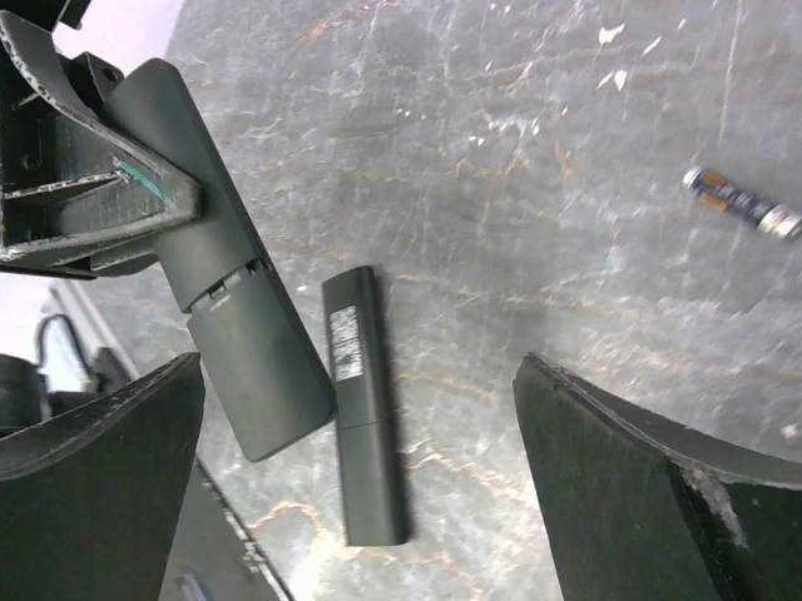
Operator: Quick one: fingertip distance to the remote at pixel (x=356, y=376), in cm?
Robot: ~15.3 centimeters.
